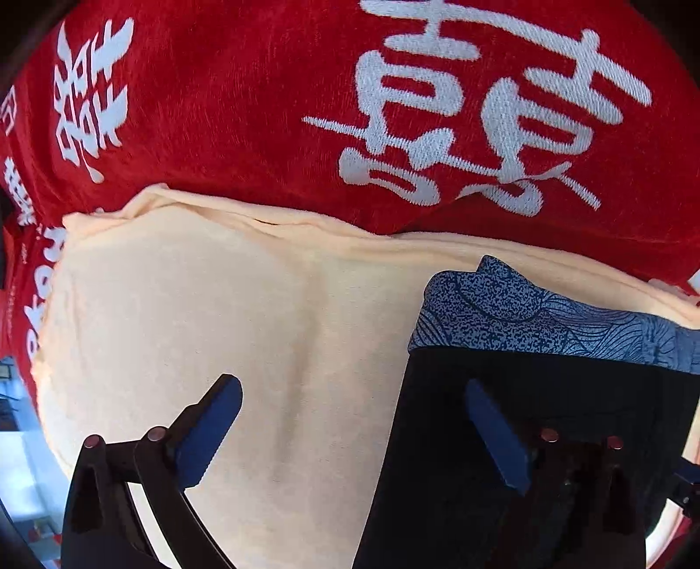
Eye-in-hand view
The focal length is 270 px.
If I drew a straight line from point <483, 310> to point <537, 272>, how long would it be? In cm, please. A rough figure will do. ~9 cm
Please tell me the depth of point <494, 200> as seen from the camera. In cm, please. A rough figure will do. ~14 cm
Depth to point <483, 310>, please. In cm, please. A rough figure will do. ~12 cm
